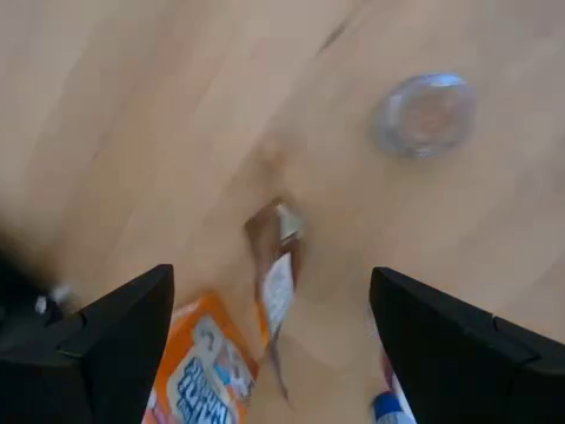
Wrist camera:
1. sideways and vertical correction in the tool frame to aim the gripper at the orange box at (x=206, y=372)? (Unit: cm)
Go 2.7 cm to the left and 10.6 cm down.
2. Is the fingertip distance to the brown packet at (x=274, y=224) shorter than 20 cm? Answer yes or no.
Yes
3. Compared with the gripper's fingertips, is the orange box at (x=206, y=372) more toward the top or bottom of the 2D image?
The orange box at (x=206, y=372) is closer to the bottom edge than the gripper's fingertips.
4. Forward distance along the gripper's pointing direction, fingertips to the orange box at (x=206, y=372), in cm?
8.0 cm forward.
